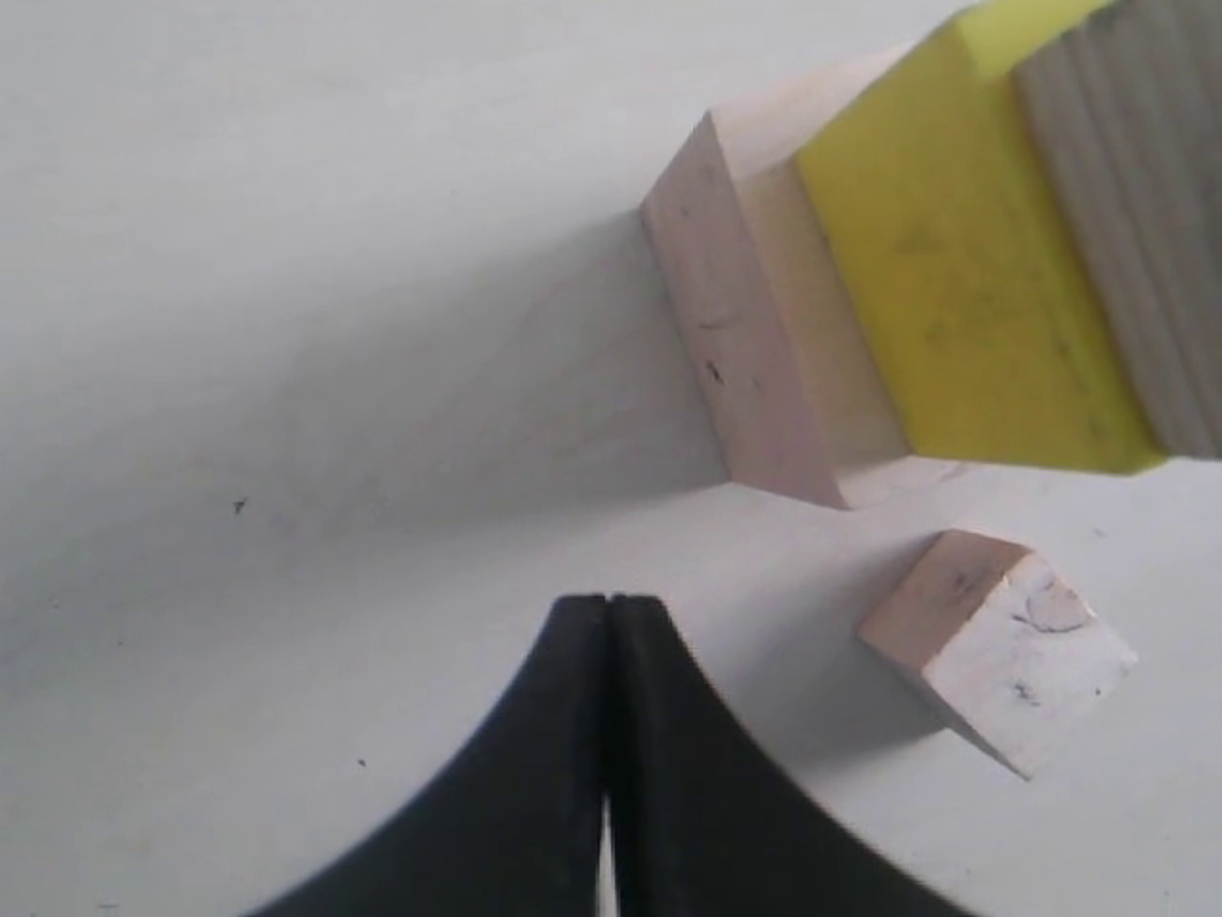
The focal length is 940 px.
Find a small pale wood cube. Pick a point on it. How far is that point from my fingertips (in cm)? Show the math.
Where the fingertips would meet: at (620, 666), depth ≈ 12.0 cm
Small pale wood cube: at (1007, 650), depth ≈ 21.9 cm
Forward = object depth − fingertip depth = 21.9 − 12.0 = 9.9 cm
Right of the fingertips ≈ 9.1 cm
Down from the fingertips ≈ 2.2 cm
Distance = √(forward² + right² + down²) = √(9.9² + 9.1² + 2.2²) = 13.6 cm
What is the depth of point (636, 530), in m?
0.25
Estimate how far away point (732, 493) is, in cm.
25.0
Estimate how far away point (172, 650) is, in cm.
23.0
